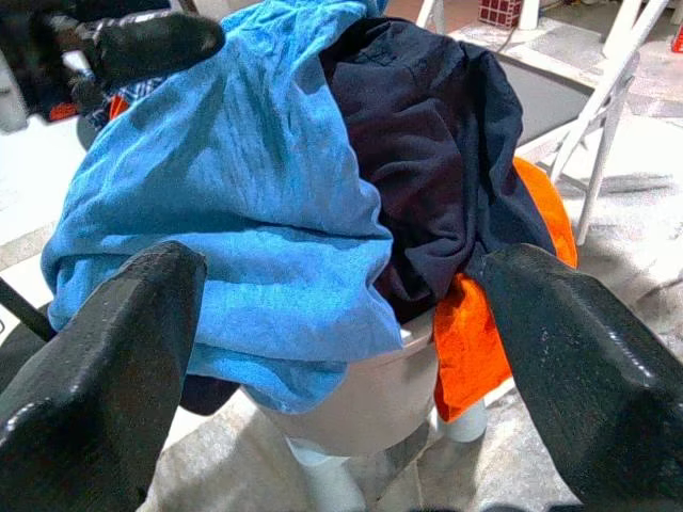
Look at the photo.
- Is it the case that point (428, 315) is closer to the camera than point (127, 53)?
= No.
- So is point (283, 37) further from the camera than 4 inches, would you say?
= Yes.
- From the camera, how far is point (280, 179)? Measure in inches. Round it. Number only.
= 9
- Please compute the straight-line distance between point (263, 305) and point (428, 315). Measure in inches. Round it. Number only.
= 4
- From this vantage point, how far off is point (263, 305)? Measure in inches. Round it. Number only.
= 9
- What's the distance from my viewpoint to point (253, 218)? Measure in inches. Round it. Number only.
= 9
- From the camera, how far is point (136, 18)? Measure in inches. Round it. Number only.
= 8
